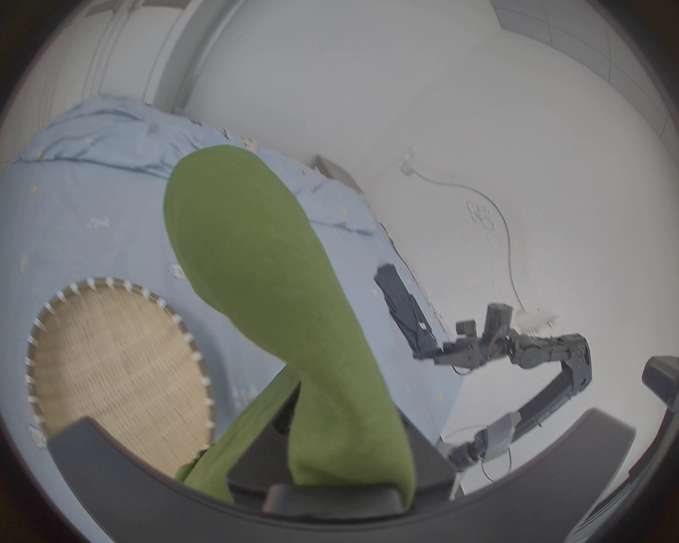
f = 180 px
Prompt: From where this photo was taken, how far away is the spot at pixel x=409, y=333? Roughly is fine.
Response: Roughly 27 inches from the viewpoint.

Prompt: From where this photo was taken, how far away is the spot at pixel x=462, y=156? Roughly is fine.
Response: Roughly 37 inches from the viewpoint.

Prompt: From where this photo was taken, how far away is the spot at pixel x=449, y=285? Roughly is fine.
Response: Roughly 39 inches from the viewpoint.

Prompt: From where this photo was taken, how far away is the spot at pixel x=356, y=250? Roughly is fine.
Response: Roughly 32 inches from the viewpoint.

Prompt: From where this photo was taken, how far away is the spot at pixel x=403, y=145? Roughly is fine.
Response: Roughly 49 inches from the viewpoint.

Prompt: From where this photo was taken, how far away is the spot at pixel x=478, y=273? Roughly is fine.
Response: Roughly 34 inches from the viewpoint.

